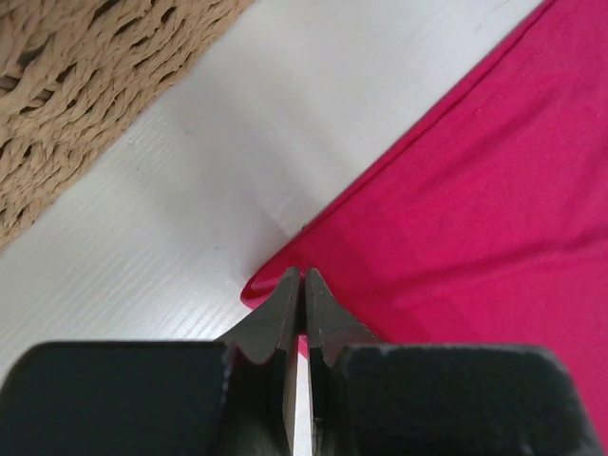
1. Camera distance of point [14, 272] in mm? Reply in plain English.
The z-distance from the camera to point [14, 272] is 199 millimeters.
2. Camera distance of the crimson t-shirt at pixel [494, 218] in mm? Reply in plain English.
The z-distance from the camera to the crimson t-shirt at pixel [494, 218] is 235 millimeters.
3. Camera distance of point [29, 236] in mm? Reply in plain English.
The z-distance from the camera to point [29, 236] is 195 millimeters.
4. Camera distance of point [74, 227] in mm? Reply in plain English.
The z-distance from the camera to point [74, 227] is 198 millimeters.
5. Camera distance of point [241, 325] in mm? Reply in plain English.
The z-distance from the camera to point [241, 325] is 90 millimeters.
